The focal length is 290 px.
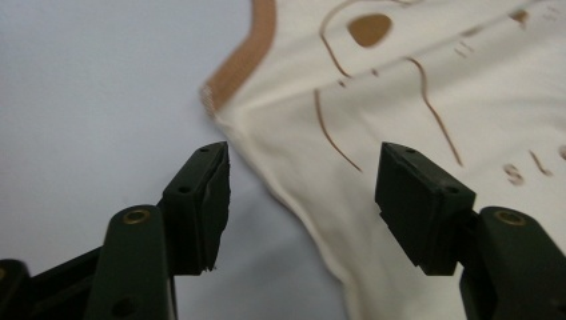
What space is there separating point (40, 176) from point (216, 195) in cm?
9.6

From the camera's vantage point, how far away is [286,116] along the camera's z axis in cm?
13.4

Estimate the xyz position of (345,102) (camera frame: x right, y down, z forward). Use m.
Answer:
(0.029, -0.027, 0.135)

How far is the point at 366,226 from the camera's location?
0.373ft

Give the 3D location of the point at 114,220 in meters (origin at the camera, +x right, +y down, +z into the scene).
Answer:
(-0.039, 0.014, 0.066)

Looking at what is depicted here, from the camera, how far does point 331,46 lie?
15.0 centimetres

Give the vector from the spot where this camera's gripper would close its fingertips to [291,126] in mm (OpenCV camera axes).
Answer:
(-6, -23, 18)

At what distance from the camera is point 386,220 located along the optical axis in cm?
9.1

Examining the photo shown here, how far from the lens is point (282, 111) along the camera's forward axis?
13.5 centimetres

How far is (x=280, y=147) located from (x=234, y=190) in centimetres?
2.7

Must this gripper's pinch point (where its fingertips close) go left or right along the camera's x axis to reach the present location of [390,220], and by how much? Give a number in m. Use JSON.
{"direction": "right", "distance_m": 0.023}

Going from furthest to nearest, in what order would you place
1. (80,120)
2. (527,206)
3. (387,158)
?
(80,120), (527,206), (387,158)

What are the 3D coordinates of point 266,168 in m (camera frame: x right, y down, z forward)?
(-0.007, 0.004, 0.124)

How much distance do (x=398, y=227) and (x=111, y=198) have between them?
0.367 ft

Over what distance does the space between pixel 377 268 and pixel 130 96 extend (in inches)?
5.31

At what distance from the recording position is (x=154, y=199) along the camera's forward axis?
0.120 metres

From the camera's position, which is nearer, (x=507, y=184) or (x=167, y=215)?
(x=167, y=215)

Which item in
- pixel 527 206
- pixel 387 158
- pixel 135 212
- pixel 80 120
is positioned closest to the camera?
pixel 135 212

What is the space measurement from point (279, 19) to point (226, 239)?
119 mm

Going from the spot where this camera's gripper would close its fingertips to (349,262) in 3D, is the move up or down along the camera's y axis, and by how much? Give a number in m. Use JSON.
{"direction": "down", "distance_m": 0.031}

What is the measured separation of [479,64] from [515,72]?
0.70 inches

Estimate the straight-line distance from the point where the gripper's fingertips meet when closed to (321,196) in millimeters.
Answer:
11

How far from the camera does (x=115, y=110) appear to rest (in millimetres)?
137

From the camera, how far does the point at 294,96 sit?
138mm

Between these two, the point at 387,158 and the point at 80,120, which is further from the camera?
the point at 80,120

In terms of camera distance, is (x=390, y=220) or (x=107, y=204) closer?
(x=390, y=220)

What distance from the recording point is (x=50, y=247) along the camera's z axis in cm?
11.3
